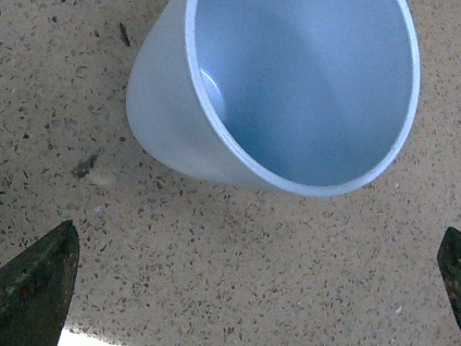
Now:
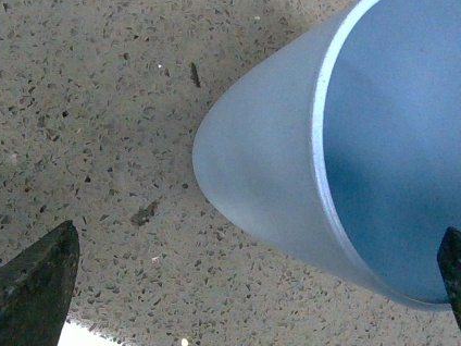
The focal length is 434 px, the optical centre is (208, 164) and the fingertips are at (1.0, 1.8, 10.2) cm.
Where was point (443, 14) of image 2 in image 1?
out of view
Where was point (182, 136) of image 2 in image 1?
[115, 92]
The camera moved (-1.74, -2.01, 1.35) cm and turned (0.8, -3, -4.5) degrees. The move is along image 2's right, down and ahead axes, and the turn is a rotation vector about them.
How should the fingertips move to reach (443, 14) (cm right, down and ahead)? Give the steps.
In image 1: out of view, so can't triangulate
Depth ~ 10.9 cm
Right of the camera = (x - centre x) * depth / focal length = (443 - 208) * 10.9 / 434 = 5.9 cm
Down from the camera = (y - centre y) * depth / focal length = (14 - 164) * 10.9 / 434 = -3.8 cm
From the fingertips = (right, down, depth) - fingertips = (5.9, -3.8, 10.9) - (1.0, 1.8, 10.2) = (4.9, -5.6, 0.7) cm
Between the fingers? no
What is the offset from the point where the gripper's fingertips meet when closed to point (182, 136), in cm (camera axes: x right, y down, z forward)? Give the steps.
In image 1: (115, 92)
Lens distortion: small
With the camera's turn undone = (115, 92) rotated by (-0.8, 3, 4.5) degrees = (144, 93)
Disparity in y = 93 - 136 = -43 px
Pixels from centre = 93 - 164 = -71 px
Depth = (focal length * move down - pixels from centre * move ahead) / disparity = (434 * (-2.01) - (-71) * 1.35) / (-43) = (-872.34 - (-95.85)) / (-43) = -776.49 / (-43) = 18.1 cm
Right of the camera = (x - centre x) * depth / focal length = (182 - 208) * 18.1 / 434 = -1.1 cm
Down from the camera = (y - centre y) * depth / focal length = (136 - 164) * 18.1 / 434 = -1.2 cm
From the fingertips = (right, down, depth) - fingertips = (-1.1, -1.2, 18.1) - (1.0, 1.8, 10.2) = (-2.1, -3.0, 7.9) cm
Between the fingers? no
